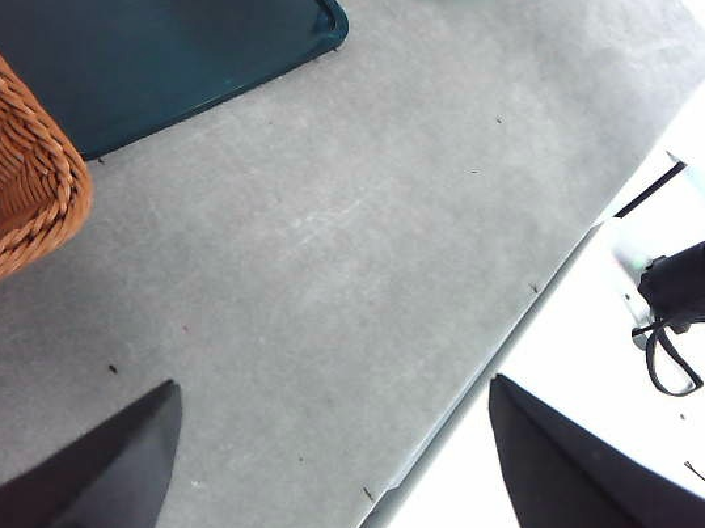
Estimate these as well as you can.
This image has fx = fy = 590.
Operator: how far away is the spot at pixel x=36, y=189 from the camera in this shot
A. 116.5 centimetres B. 27.2 centimetres C. 71.7 centimetres D. 44.2 centimetres
Robot: B
Operator: how far away is the spot at pixel x=210, y=203 from the camera in this shot
A. 64.1 centimetres B. 12.2 centimetres C. 21.2 centimetres D. 36.8 centimetres
Robot: D
Operator: how far away is the spot at pixel x=188, y=480 from the camera in this shot
A. 73.1 centimetres B. 47.2 centimetres C. 30.5 centimetres D. 19.7 centimetres
Robot: C
Operator: how far away is the spot at pixel x=426, y=450 from the camera in this shot
A. 38.2 centimetres B. 83.8 centimetres
Robot: A
Operator: how far away is the spot at pixel x=418, y=434 from the camera in this shot
A. 18.6 centimetres B. 37.9 centimetres
Robot: B
Operator: how far away is the spot at pixel x=574, y=376 from the camera in this shot
A. 22.8 centimetres B. 46.3 centimetres
Robot: B
